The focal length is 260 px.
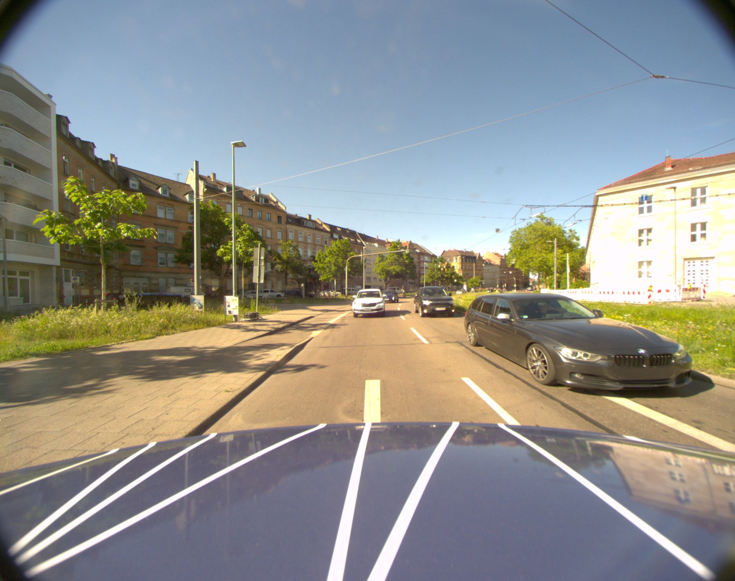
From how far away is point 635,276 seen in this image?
1128 inches

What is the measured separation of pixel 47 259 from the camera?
72.7ft

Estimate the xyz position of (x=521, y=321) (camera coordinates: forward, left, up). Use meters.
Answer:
(5.59, -3.32, -0.62)

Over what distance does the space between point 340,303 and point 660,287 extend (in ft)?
98.4

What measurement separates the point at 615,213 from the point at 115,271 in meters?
61.9

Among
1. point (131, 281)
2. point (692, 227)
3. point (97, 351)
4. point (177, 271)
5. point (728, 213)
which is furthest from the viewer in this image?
point (177, 271)

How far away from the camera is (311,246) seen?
6144cm

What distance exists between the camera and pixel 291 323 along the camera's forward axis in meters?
13.1

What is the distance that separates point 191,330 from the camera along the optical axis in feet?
31.5

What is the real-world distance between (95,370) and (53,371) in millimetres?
705

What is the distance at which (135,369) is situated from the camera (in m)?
5.35

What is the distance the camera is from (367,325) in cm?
1238

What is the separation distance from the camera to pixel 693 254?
26.0 meters

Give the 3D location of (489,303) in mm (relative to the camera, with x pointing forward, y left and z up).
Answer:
(6363, -2963, -253)

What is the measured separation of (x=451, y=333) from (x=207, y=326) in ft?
32.0

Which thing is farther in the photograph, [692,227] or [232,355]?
[692,227]

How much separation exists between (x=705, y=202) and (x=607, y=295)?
56.1 ft

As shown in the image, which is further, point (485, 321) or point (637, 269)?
point (637, 269)

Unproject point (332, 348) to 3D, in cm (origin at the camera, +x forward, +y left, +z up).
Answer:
(771, 109, -165)

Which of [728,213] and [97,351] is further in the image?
[728,213]

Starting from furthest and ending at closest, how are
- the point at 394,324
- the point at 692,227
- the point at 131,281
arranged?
the point at 131,281 > the point at 692,227 > the point at 394,324

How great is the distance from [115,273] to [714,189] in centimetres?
6791

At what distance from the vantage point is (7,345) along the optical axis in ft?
24.3
